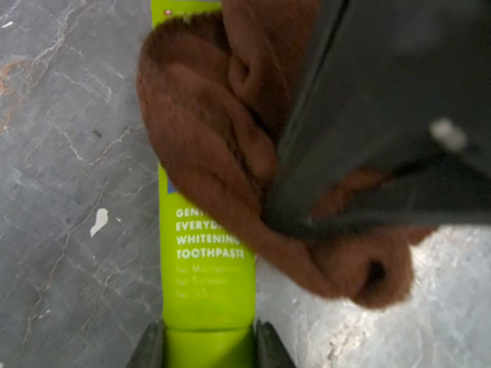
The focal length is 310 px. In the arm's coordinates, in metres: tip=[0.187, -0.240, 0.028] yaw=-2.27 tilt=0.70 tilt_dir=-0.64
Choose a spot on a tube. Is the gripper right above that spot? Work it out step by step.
Tube: at (202, 289)
Going straight down, the gripper lands at: (208, 336)
Offset right in the image ~ -0.002 m
Offset up in the image ~ 0.014 m
Image right, in the arm's axes = (cos(yaw), sin(yaw)) = (cos(-2.27), sin(-2.27)) = (-0.644, -0.765)
Image up, in the arm's axes = (-sin(yaw), cos(yaw)) = (0.765, -0.644)
Move = offset right * image right + offset up * image up = -0.002 * (-0.644, -0.765) + 0.014 * (0.765, -0.644) = (0.012, -0.007) m
New position = tip + move = (0.187, -0.240) + (0.012, -0.007) = (0.199, -0.247) m
Length of the move = sqrt(0.012**2 + (-0.007)**2) = 0.014 m
Lined up (within 0.02 m)? 0.014 < 0.02, so yes
